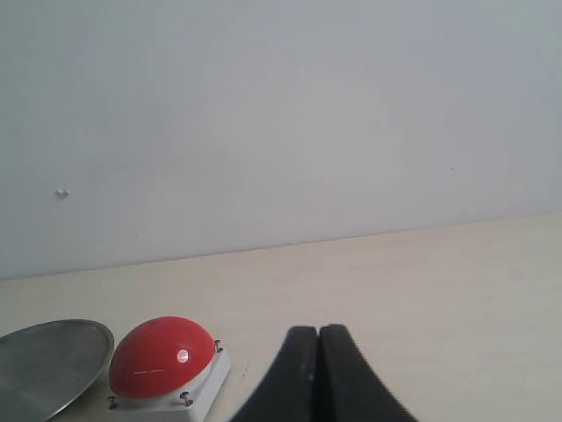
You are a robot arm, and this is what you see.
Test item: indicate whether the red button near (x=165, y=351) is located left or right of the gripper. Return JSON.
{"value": "left"}
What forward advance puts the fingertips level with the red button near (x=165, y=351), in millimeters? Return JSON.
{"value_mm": 251}
